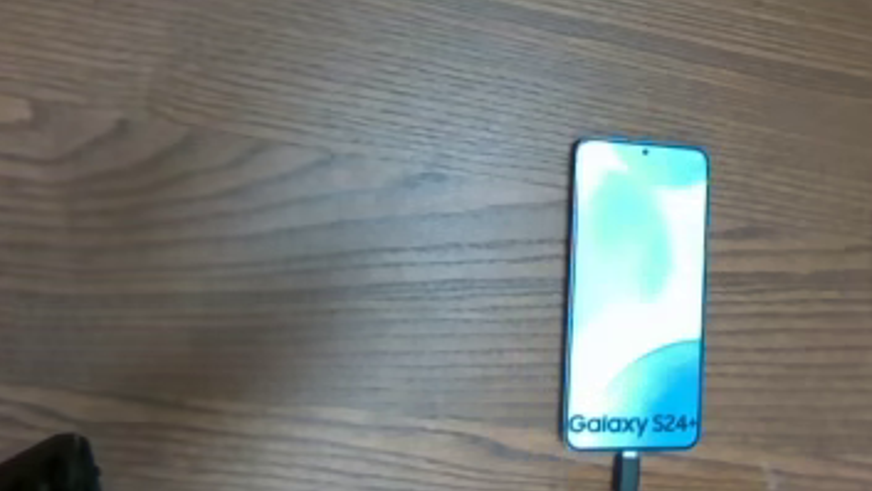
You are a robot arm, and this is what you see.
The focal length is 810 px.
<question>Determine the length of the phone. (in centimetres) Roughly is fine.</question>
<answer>16 cm.</answer>
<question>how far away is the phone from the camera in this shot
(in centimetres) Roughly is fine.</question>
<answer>41 cm.</answer>
